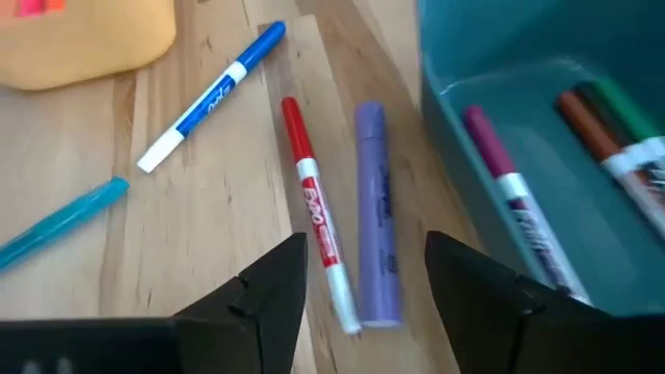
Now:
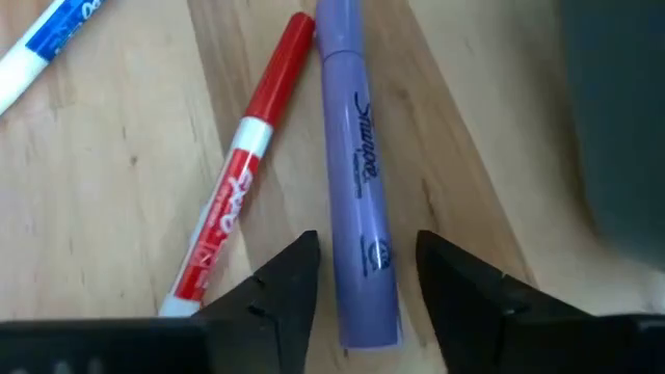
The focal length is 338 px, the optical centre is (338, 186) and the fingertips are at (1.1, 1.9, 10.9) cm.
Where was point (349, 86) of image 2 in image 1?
[374, 159]
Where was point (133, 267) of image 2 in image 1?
[225, 265]
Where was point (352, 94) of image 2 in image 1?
[377, 165]
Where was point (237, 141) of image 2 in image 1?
[300, 176]
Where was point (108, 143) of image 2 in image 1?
[214, 188]
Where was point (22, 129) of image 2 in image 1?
[164, 177]
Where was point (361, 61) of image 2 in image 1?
[381, 144]
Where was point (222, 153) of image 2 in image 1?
[286, 196]
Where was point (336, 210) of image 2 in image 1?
[363, 233]
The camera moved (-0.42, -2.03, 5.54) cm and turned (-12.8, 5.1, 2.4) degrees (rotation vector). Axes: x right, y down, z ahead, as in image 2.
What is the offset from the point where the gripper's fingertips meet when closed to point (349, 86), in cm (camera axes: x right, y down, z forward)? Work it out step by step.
Same point in image 1: (374, 159)
Lens distortion: small, but the point shifts too little to triangulate reliably
Estimated depth ≈ 10.0 cm
Right of the camera = (x - centre x) × depth / focal length = (349 - 338) × 10.0 / 338 = 0.3 cm
Down from the camera = (y - centre y) × depth / focal length = (86 - 186) × 10.0 / 338 = -3.0 cm
From the fingertips = (right, down, depth) - fingertips = (0.3, -3.0, 10.0) - (1.1, 1.9, 10.9) = (-0.8, -4.9, -0.9) cm
Between the fingers? no
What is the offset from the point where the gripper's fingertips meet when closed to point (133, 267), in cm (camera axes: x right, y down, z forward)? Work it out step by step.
Same point in image 1: (225, 265)
Lens distortion: small
Without the rotation = (225, 265) rotated by (12.8, -5.1, -2.4) degrees = (196, 195)
Shift in y = 195 - 267 = -72 px
Pixels from centre = 195 - 186 = 9 px
Depth = (focal length × move down - pixels from centre × move ahead) / shift = (338 × (-2.03) - 9 × 5.54) / (-72) = (-686.14 - 49.86) / (-72) = -736 / (-72) = 10.2 cm
Right of the camera = (x - centre x) × depth / focal length = (133 - 338) × 10.2 / 338 = -6.2 cm
Down from the camera = (y - centre y) × depth / focal length = (267 - 186) × 10.2 / 338 = 2.4 cm
From the fingertips = (right, down, depth) - fingertips = (-6.2, 2.4, 10.2) - (1.1, 1.9, 10.9) = (-7.3, 0.5, -0.7) cm
Between the fingers? no
